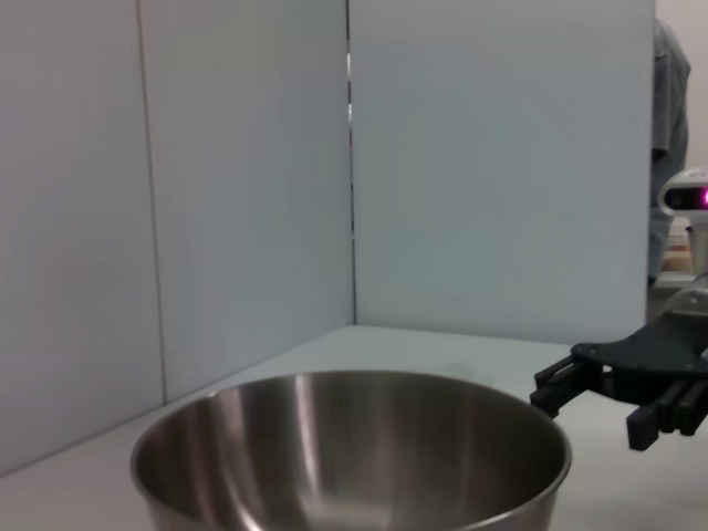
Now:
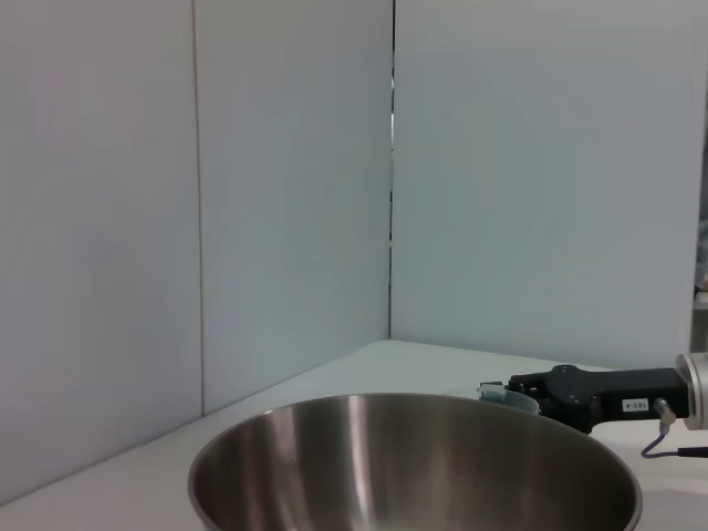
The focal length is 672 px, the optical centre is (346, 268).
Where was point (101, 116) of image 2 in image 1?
[42, 113]
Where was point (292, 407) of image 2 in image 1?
[238, 389]
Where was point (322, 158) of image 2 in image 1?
[276, 148]
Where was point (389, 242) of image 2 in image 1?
[352, 234]
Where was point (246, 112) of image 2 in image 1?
[194, 104]
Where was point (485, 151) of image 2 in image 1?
[439, 135]
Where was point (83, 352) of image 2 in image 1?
[36, 347]
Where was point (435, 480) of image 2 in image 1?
[381, 452]
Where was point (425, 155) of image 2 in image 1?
[381, 142]
